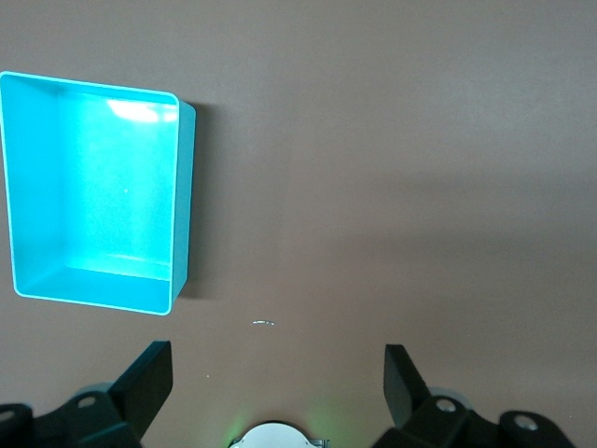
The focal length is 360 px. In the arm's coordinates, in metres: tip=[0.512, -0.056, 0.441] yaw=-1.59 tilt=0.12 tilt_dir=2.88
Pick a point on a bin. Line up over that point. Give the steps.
Bin: at (182, 201)
Going straight down, the gripper lands at: (303, 209)
Gap right in the picture ≈ -0.183 m
Gap up in the picture ≈ 0.024 m
Picture right, in the arm's axes = (cos(yaw), sin(yaw)) = (cos(-1.59), sin(-1.59)) = (-0.019, -1.000)
Picture up, in the arm's axes = (-sin(yaw), cos(yaw)) = (1.000, -0.019)
Move = gap right × picture right + gap up × picture up = -0.183 × (-0.019, -1.000) + 0.024 × (1.000, -0.019) = (0.027, 0.183) m
Target = tip + move = (0.512, -0.056) + (0.027, 0.183) = (0.539, 0.127) m
Distance to move = √(0.027² + 0.183²) = 0.185 m
Lined up already (within 0.02 m)? 0.185 ≥ 0.02, so no
